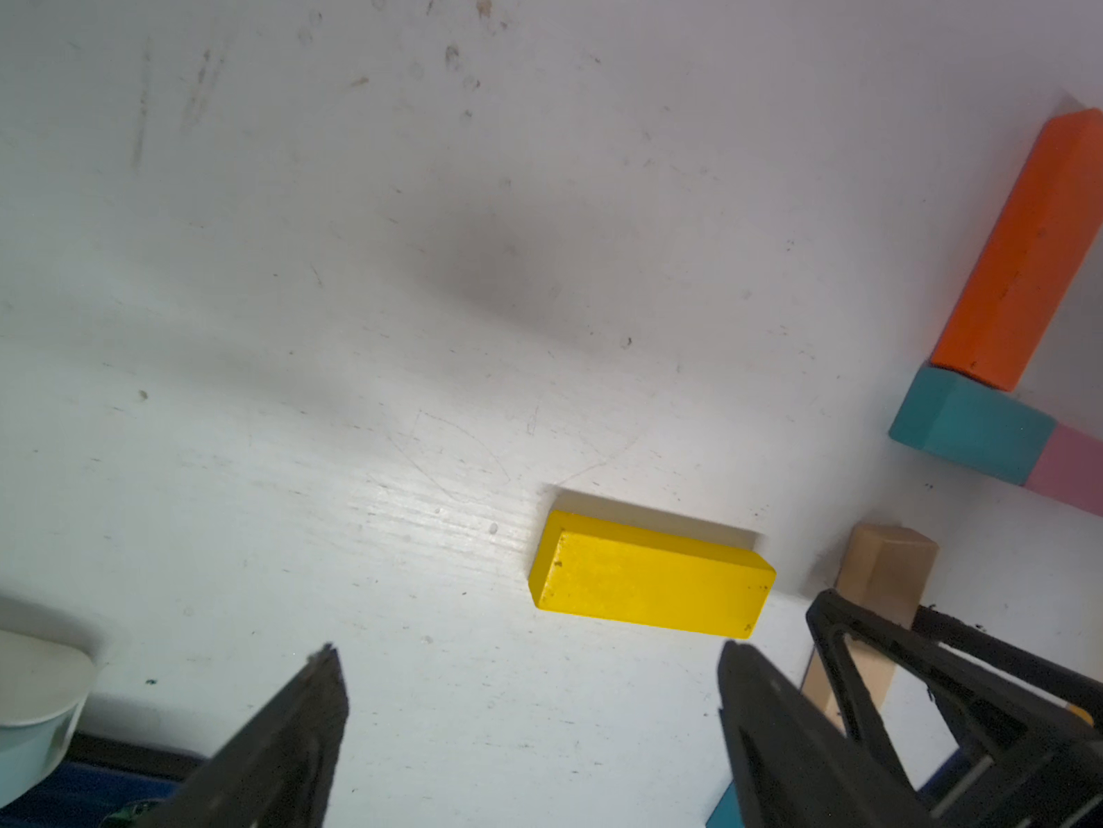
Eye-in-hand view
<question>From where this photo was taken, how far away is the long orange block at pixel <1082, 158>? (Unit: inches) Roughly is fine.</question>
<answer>About 6 inches.</answer>
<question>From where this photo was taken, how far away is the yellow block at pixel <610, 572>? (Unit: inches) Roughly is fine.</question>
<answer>About 7 inches.</answer>
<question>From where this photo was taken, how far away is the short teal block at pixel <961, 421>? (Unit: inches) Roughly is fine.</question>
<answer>About 7 inches.</answer>
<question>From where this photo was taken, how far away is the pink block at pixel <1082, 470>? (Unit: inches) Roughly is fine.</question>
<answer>About 8 inches.</answer>
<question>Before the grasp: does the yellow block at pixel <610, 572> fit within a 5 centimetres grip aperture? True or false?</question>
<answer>True.</answer>
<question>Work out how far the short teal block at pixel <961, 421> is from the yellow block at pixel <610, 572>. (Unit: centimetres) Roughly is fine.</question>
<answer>About 14 centimetres.</answer>
